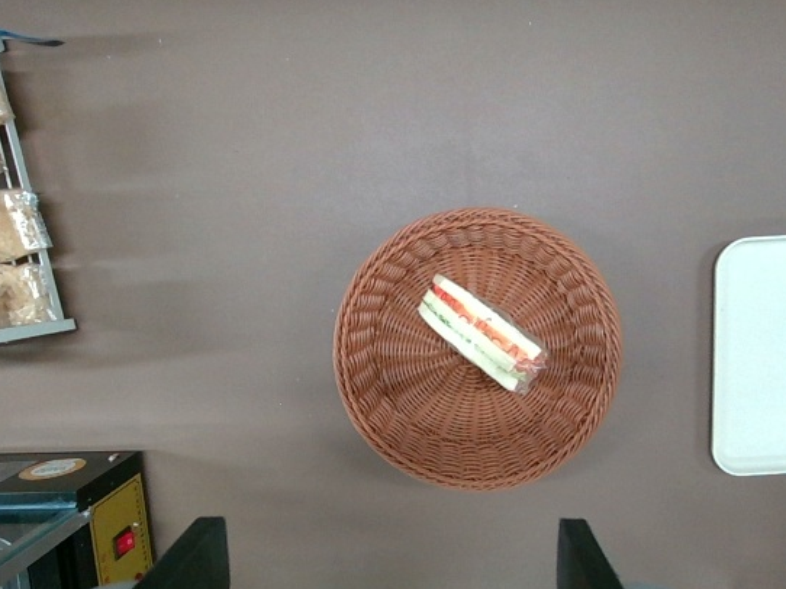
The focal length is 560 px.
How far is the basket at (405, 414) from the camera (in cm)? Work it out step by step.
True span ≈ 29.2 cm
Edges: (333, 337), (620, 359)
Apparent span = √((620 - 333)² + (359 - 337)²) = 288 px
Depth = focal length × true span / apparent span = 560 × 29.2 / 288 = 56.8 cm
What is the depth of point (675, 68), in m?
0.58
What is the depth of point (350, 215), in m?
0.61
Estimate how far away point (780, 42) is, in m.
0.57
